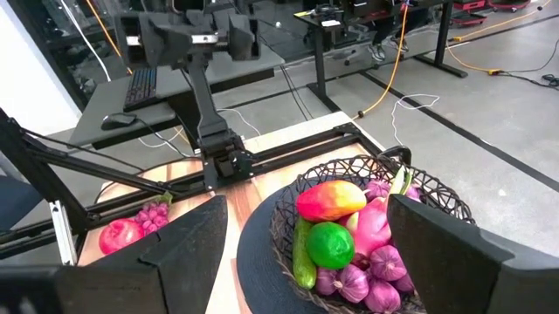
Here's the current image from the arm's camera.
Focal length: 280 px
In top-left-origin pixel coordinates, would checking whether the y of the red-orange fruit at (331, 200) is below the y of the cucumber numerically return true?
yes
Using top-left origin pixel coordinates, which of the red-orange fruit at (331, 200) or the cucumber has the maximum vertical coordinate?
the cucumber
